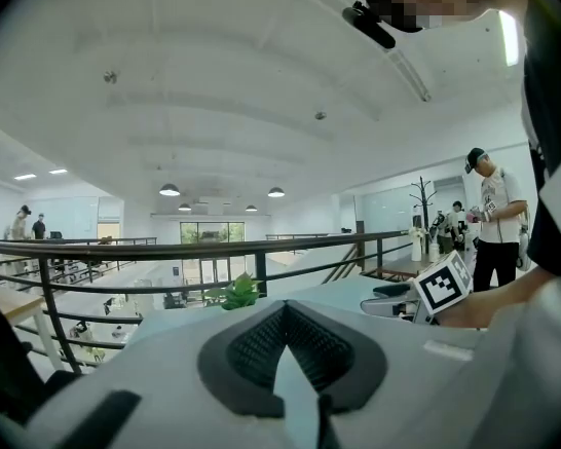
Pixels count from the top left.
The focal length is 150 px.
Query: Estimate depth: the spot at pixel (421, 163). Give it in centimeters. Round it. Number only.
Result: 216
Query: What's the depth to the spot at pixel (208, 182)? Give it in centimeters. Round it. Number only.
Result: 569
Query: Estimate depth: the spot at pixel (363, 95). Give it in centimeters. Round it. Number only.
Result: 228
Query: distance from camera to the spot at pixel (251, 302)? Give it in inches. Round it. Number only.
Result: 17
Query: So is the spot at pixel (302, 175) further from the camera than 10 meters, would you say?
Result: no
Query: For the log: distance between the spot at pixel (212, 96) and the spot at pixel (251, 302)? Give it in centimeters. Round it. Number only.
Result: 360
